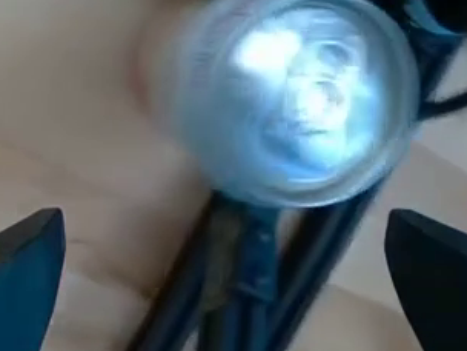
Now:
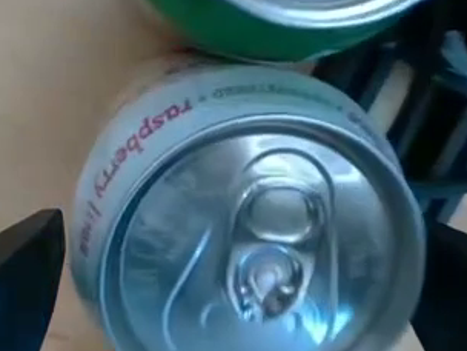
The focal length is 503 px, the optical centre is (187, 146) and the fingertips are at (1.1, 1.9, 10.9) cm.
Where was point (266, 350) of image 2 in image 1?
[311, 163]
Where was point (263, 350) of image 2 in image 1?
[309, 163]
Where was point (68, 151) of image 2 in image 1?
[101, 78]
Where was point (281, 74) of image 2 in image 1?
out of view
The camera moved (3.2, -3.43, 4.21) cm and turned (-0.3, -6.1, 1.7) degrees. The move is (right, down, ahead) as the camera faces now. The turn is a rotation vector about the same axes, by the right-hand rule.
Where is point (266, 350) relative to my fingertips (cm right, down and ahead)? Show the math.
In image 1: (311, 163)
Lens distortion: small
With the camera's turn undone = (311, 163) rotated by (0.3, 6.1, -1.7) degrees = (370, 156)
Parallax in y = 156 - 350 = -194 px
Pixels from centre = 156 - 146 = 10 px
Depth = (focal length * move down - pixels from centre * move ahead) / parallax = (503 * (-3.43) - 10 * 4.21) / (-194) = (-1725.29 - 42.1) / (-194) = -1767.39 / (-194) = 9.1 cm
Right of the camera = (x - centre x) * depth / focal length = (266 - 187) * 9.1 / 503 = 1.4 cm
Down from the camera = (y - centre y) * depth / focal length = (350 - 146) * 9.1 / 503 = 3.7 cm
From the fingertips = (right, down, depth) - fingertips = (1.4, 3.7, 9.1) - (1.1, 1.9, 10.9) = (0.3, 1.8, -1.8) cm
Would closing now pinch that exact spot? maybe
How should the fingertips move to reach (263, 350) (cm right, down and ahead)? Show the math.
In image 1: (309, 163)
Lens distortion: small
With the camera's turn undone = (309, 163) rotated by (0.3, 6.1, -1.7) degrees = (368, 156)
Parallax in y = 156 - 350 = -194 px
Pixels from centre = 156 - 146 = 10 px
Depth = (focal length * move down - pixels from centre * move ahead) / parallax = (503 * (-3.43) - 10 * 4.21) / (-194) = (-1725.29 - 42.1) / (-194) = -1767.39 / (-194) = 9.1 cm
Right of the camera = (x - centre x) * depth / focal length = (263 - 187) * 9.1 / 503 = 1.4 cm
Down from the camera = (y - centre y) * depth / focal length = (350 - 146) * 9.1 / 503 = 3.7 cm
From the fingertips = (right, down, depth) - fingertips = (1.4, 3.7, 9.1) - (1.1, 1.9, 10.9) = (0.3, 1.8, -1.8) cm
Would closing now pinch that exact spot? maybe
